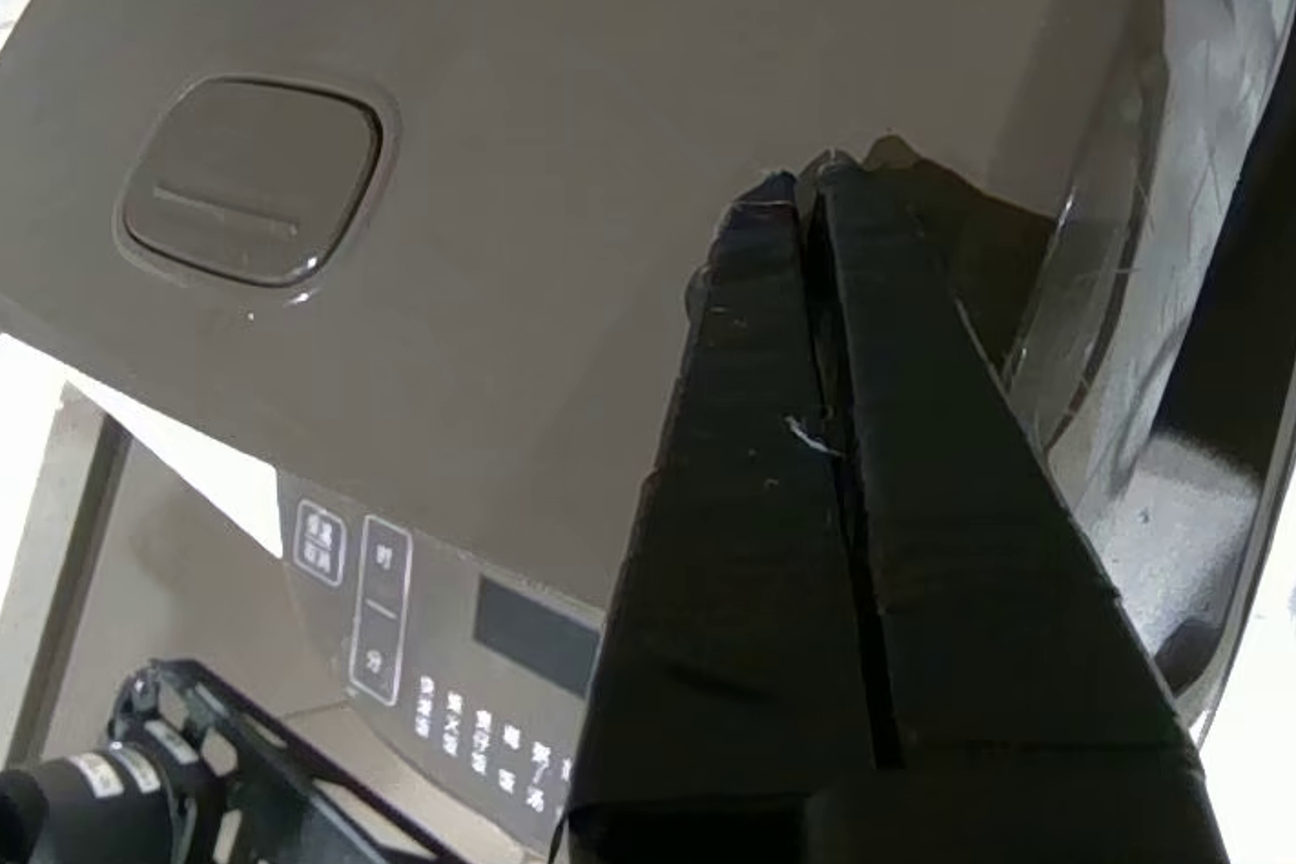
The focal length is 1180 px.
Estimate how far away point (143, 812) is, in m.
0.572
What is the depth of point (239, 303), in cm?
21.0
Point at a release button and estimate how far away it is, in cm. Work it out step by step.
Location: (257, 179)
Opposite edges: (219, 277), (284, 82)
Size in pixels = sqrt((284 - 219)^2 + (277 - 82)^2) = 206 px
Real size ≈ 3.9 cm
Distance = focal length * real size / size in pixels = 1180 * 3.9 / 206 = 22.3 cm
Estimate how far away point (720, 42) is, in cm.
17.7
